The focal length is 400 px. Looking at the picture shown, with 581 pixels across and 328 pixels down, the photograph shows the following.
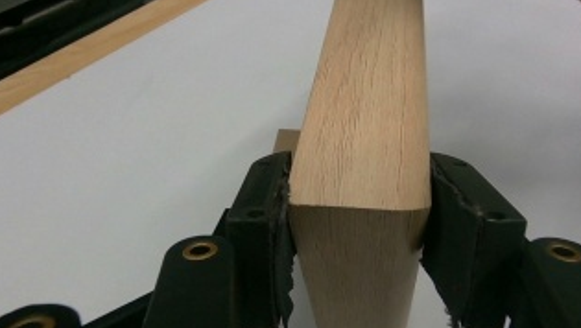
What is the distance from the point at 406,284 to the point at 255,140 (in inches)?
7.43

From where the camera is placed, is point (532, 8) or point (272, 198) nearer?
point (272, 198)

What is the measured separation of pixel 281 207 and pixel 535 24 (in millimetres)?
331

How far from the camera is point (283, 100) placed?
29.6cm

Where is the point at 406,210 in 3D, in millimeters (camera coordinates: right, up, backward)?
(22, -9, -75)

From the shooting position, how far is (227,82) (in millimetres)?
321

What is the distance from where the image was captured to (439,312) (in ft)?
0.579

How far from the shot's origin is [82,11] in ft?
6.434

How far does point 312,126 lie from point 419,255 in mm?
39

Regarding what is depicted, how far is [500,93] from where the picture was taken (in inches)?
10.48

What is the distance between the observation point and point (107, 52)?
0.422 metres

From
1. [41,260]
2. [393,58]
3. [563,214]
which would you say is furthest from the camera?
[41,260]

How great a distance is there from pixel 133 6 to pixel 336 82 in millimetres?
2091

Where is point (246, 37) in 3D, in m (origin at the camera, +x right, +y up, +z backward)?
(-0.039, 0.112, -0.363)

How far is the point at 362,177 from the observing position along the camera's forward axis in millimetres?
81

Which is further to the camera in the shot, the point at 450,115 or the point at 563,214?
the point at 450,115

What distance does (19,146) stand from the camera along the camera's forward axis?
304 millimetres

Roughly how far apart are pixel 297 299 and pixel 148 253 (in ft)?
0.289

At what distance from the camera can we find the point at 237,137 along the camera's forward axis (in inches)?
10.84

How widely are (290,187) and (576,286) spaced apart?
0.053 meters

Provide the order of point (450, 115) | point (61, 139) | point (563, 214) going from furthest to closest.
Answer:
point (61, 139) → point (450, 115) → point (563, 214)

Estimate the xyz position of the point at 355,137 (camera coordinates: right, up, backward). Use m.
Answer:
(0.014, 0.006, -0.088)

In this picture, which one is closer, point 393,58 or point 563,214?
point 393,58
